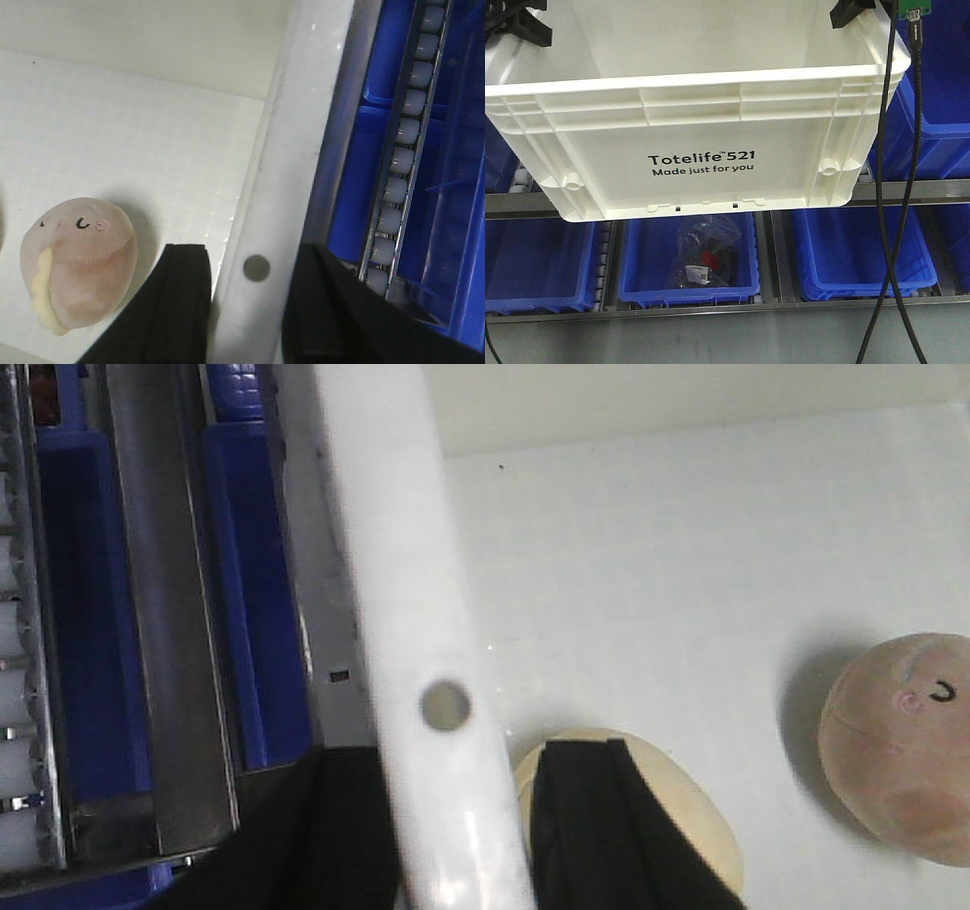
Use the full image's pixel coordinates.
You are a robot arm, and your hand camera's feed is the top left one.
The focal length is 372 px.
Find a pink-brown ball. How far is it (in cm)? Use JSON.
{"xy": [80, 261], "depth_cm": 24.9}
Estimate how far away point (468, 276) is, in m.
0.232
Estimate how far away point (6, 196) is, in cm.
35.7
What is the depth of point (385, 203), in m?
0.431
